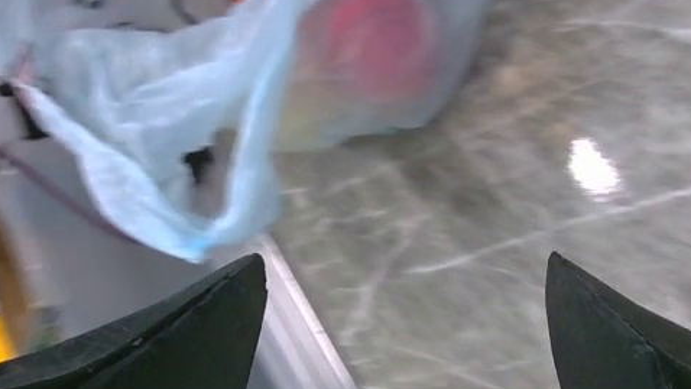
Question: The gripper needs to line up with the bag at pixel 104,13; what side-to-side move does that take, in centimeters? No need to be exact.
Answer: Left: 20 cm.

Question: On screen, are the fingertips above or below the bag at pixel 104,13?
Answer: Below.

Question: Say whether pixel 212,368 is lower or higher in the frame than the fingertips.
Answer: Lower.

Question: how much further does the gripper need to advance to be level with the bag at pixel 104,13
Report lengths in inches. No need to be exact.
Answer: 10 in.

